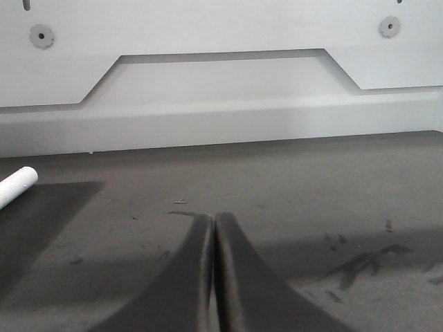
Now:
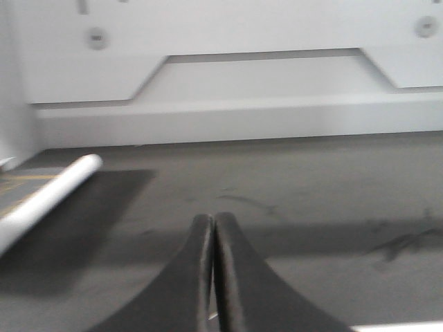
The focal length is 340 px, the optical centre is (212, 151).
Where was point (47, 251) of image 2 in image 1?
out of view
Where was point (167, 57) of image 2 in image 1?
[120, 57]
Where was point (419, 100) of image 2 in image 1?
[382, 102]
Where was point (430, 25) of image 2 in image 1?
[393, 25]
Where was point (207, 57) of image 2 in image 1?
[162, 57]
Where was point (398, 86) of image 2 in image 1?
[362, 87]
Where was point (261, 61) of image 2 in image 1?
[221, 61]
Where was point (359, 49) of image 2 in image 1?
[324, 50]
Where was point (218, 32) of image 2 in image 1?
[173, 31]
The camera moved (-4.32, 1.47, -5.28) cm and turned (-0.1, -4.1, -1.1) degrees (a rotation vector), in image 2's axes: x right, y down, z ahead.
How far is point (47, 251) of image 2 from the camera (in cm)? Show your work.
Same point in image 1: out of view, so can't triangulate
Depth by eye ≈ 41.3 cm
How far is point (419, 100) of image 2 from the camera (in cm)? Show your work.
Same point in image 1: (382, 102)
Lens distortion: small
With the camera's turn undone = (382, 102) rotated by (0.1, 4.1, 1.1) degrees = (415, 103)
Shift in x = 415 − 419 = -4 px, too small to triangulate
Depth by eye ≈ 95.2 cm
